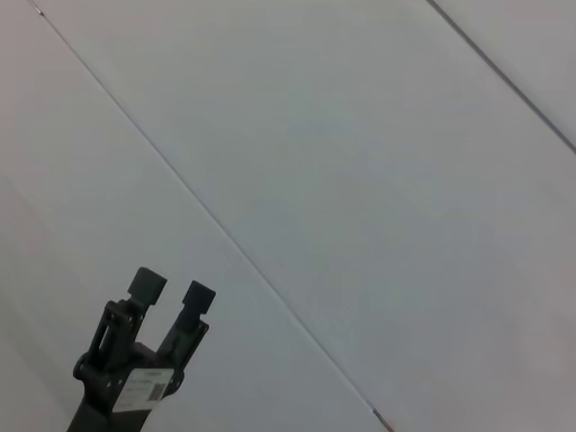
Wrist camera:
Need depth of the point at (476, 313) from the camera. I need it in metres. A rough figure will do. 0.56
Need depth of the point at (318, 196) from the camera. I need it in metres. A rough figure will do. 0.60
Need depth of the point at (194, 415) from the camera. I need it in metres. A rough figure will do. 0.71
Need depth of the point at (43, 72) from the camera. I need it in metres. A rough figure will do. 0.71
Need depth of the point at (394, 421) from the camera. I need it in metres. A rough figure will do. 0.61
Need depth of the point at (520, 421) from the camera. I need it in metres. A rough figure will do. 0.57
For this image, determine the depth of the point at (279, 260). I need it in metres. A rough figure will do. 0.63
